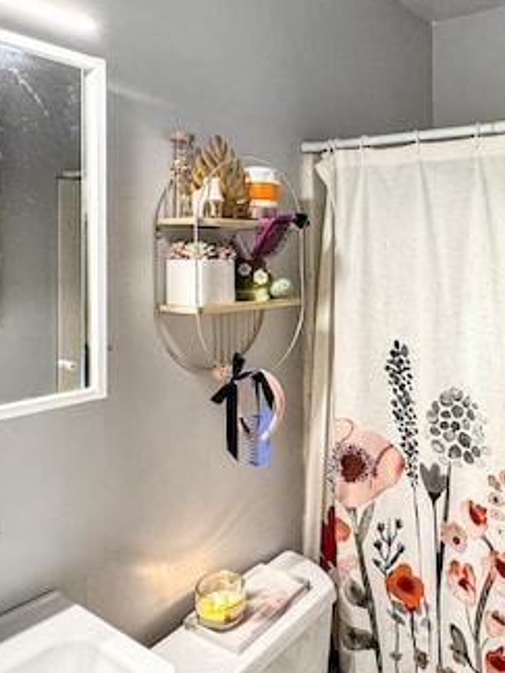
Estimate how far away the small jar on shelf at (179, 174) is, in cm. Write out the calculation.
Edge pixels: (182, 130), (180, 217)
True size ≈ 18.6 cm
Size in pixels = √((182 − 180)² + (217 − 130)²) = 87 px
Focal length ≈ 670 px
Distance from the camera = focal length × true size / size in pixels = 670 × 18.6 / 87 = 143.2 cm
